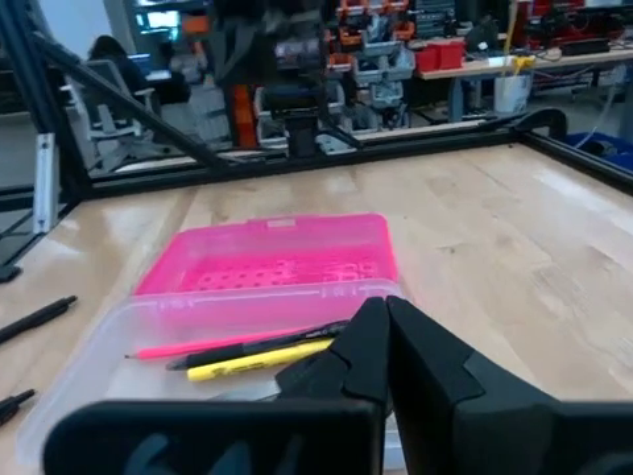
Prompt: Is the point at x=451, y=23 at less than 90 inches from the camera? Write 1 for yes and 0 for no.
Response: 0

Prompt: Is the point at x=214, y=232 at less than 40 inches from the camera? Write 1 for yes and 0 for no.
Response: 1

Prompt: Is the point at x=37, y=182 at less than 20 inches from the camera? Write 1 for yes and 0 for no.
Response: 0

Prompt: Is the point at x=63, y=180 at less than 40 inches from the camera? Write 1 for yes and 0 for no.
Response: 1

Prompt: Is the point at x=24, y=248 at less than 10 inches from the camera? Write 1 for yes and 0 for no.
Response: 0

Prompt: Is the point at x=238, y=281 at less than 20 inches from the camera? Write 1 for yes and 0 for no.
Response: 1

